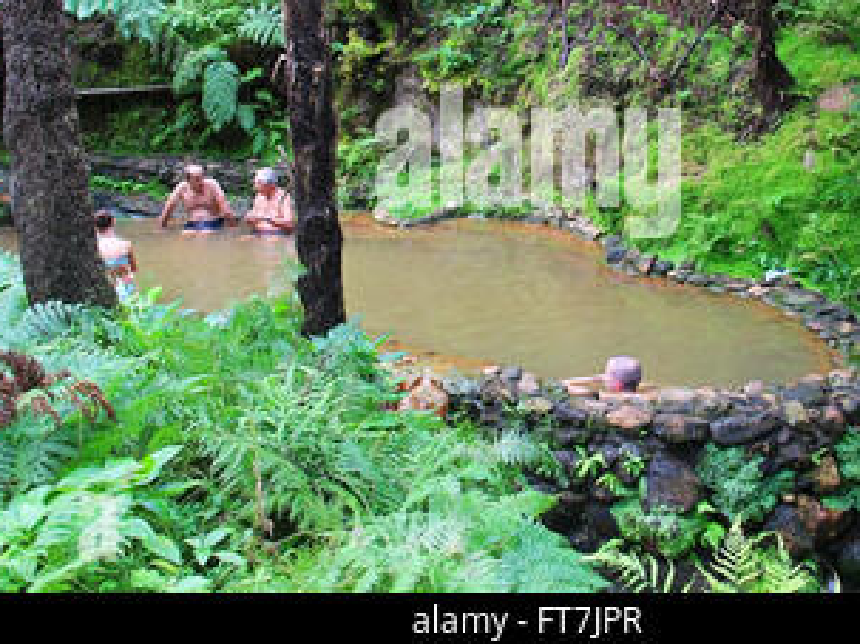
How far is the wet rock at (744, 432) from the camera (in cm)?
437.5
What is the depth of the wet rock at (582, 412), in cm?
448.0
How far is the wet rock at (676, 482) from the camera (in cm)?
432.0
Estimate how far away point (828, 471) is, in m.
4.375
